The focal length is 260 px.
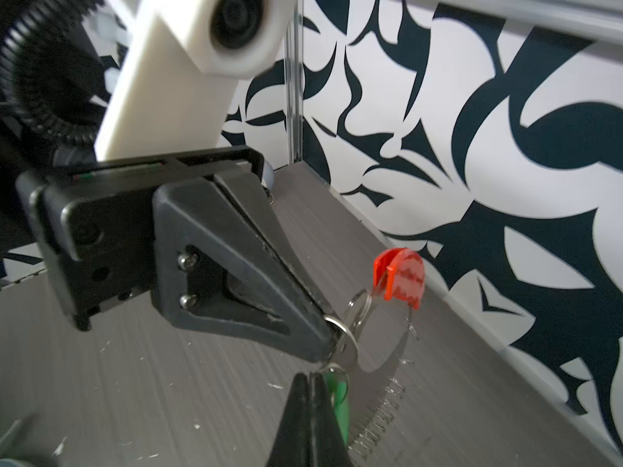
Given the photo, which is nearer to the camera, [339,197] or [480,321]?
[480,321]

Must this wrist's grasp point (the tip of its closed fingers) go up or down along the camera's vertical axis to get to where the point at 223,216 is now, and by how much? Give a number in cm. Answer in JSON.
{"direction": "up", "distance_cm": 5.7}

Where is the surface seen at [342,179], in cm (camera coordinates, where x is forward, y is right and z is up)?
(67.8, 7.9, 13.1)

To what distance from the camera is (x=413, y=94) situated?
17.02 inches

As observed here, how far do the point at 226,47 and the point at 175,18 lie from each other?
16 millimetres

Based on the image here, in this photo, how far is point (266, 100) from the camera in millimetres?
661

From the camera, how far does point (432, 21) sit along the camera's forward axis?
365mm

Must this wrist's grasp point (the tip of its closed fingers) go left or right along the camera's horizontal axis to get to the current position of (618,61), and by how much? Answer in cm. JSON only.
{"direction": "right", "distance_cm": 29.1}

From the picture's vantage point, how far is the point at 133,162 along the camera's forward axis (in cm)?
9.9

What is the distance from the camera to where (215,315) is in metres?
0.115

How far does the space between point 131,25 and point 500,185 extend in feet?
1.460

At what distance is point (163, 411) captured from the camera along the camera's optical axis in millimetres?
377

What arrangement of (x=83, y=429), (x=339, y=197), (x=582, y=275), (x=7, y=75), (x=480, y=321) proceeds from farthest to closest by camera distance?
(x=339, y=197), (x=480, y=321), (x=83, y=429), (x=582, y=275), (x=7, y=75)

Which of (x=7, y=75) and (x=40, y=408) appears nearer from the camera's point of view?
(x=7, y=75)

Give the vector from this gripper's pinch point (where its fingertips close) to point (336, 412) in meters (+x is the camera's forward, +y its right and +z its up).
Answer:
(0.001, 0.010, -0.010)

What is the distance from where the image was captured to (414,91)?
42.7 centimetres

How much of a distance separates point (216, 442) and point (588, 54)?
0.603 metres

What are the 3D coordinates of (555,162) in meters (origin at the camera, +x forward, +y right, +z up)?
(0.316, 0.296, 0.081)

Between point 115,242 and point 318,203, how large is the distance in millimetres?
571

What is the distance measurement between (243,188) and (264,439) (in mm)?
378

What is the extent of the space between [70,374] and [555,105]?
0.742 meters

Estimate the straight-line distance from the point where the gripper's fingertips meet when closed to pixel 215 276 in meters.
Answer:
0.059

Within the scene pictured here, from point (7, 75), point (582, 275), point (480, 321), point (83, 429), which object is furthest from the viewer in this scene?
point (480, 321)

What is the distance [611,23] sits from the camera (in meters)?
0.223

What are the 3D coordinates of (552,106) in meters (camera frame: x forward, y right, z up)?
(0.299, 0.276, 0.136)

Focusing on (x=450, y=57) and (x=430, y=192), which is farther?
(x=430, y=192)

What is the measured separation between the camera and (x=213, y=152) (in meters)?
0.125
